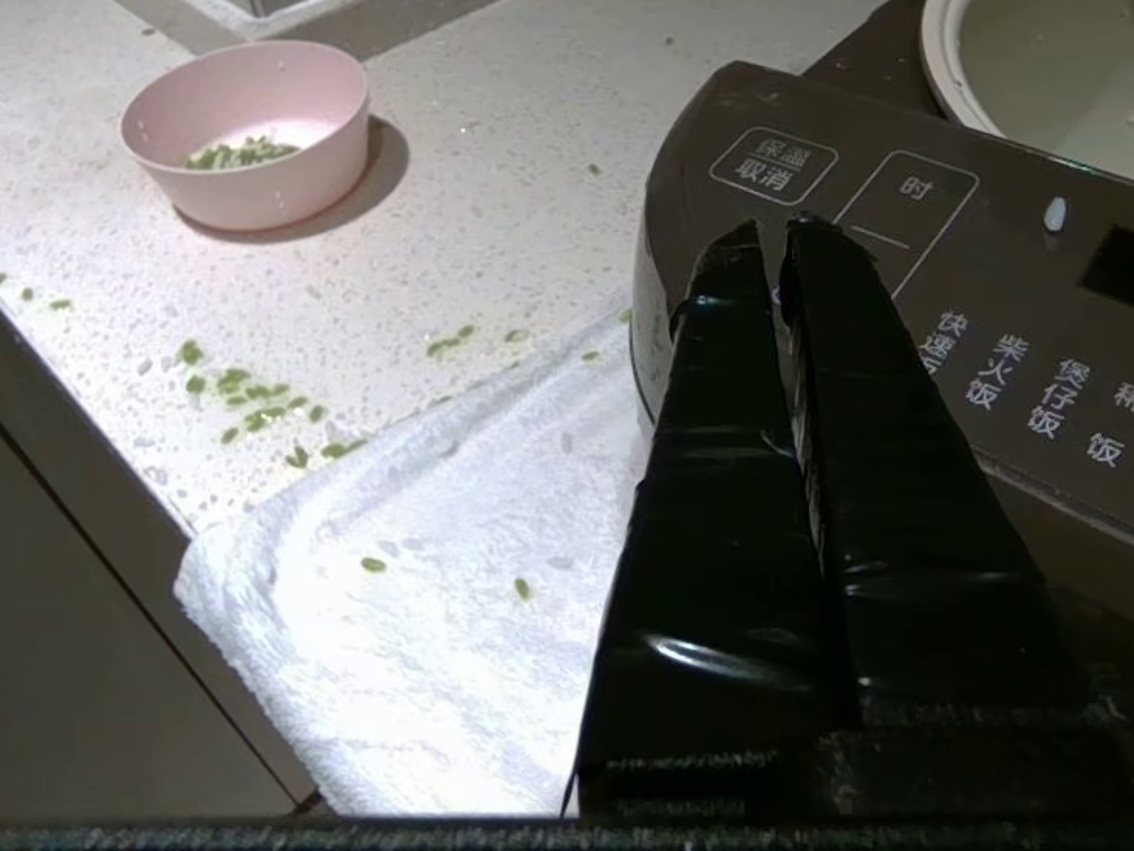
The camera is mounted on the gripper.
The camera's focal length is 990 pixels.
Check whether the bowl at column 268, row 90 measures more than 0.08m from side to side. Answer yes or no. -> Yes.
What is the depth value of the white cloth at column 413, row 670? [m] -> That's 0.321m.
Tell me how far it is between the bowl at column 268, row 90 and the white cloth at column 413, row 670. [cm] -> They're about 35.9cm apart.
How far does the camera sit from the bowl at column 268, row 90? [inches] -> The bowl at column 268, row 90 sits about 21.5in away.
